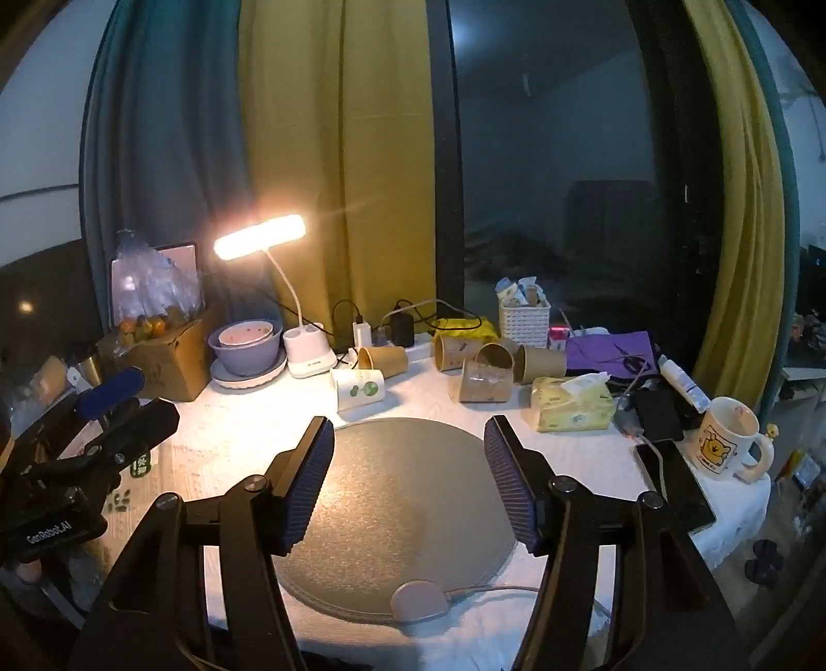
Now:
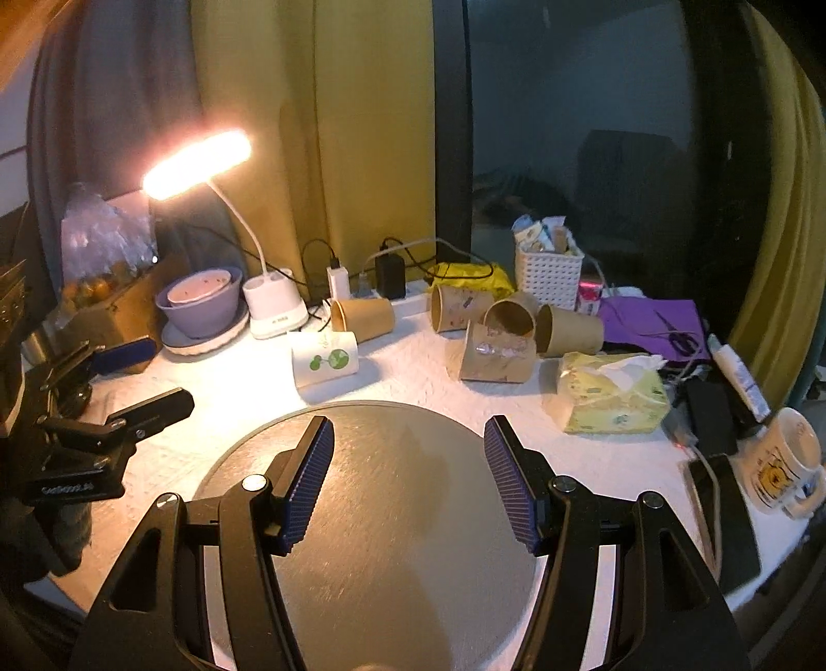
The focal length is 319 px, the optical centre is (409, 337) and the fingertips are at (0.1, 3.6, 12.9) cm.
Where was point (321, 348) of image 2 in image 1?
[358, 380]
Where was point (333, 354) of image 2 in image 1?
[366, 385]
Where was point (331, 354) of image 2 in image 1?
[365, 385]
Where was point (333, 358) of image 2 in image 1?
[367, 388]
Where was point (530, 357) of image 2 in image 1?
[509, 382]
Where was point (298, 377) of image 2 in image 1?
[341, 401]
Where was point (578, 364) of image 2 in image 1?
[545, 383]
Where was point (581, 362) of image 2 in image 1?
[546, 382]
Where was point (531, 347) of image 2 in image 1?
[510, 375]
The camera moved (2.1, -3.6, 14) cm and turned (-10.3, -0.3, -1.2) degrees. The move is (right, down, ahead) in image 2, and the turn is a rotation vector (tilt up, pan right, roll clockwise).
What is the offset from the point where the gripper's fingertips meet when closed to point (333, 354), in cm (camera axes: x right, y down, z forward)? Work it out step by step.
Same point in image 1: (366, 385)
Lens distortion: small
Corrected for the turn = (366, 385) rotated by (10.3, 0.3, 1.2) degrees = (368, 326)
Shift in x = 368 - 333 = 35 px
Pixels from centre = 368 - 409 = -41 px
Depth = (focal length × move right - pixels from centre × move ahead) / shift = (319 × 2.1 - (-41) × 14) / 35 = (669.9 - (-574)) / 35 = 1243.9 / 35 = 35.5 cm
Right of the camera ≈ -8.6 cm
Down from the camera ≈ 1.9 cm
Offset = (right, down, depth) - fingertips = (-8.6, 1.9, 35.5) - (0.1, 3.6, 12.9) = (-8.7, -1.7, 22.6) cm
If I closed now, would that point be between the fingertips? no
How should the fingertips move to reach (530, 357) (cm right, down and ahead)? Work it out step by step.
Same point in image 1: (509, 382)
Lens distortion: too large to triangulate
Estimated depth ≈ 33.9 cm
Right of the camera ≈ 13.7 cm
Down from the camera ≈ 2.2 cm
Offset = (right, down, depth) - fingertips = (13.7, 2.2, 33.9) - (0.1, 3.6, 12.9) = (13.6, -1.4, 21.0) cm
If I closed now, would that point be between the fingertips? no
